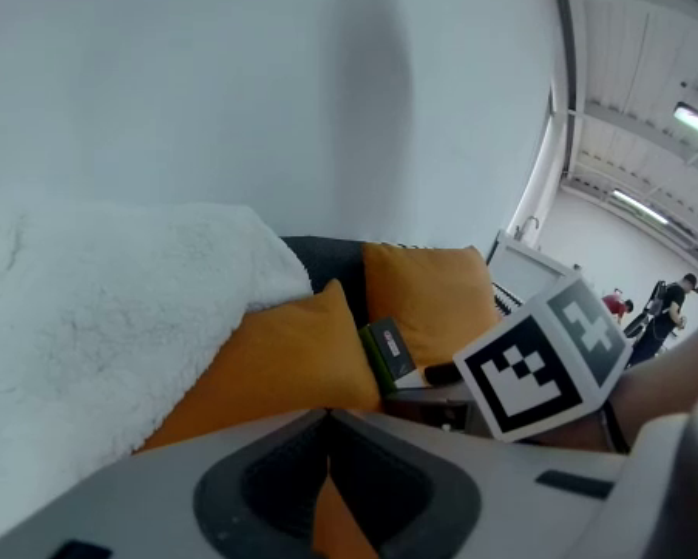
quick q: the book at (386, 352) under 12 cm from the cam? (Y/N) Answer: N
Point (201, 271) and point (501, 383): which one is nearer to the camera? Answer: Measured from the camera, the closer of point (201, 271) and point (501, 383) is point (501, 383).
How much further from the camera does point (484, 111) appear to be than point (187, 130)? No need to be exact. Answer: The depth offset of point (484, 111) relative to point (187, 130) is 40 cm.
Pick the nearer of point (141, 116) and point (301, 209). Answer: Comparing point (141, 116) and point (301, 209), the smaller distance from the camera belongs to point (141, 116).
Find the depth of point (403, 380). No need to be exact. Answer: In this image, the depth of point (403, 380) is roughly 22 cm.
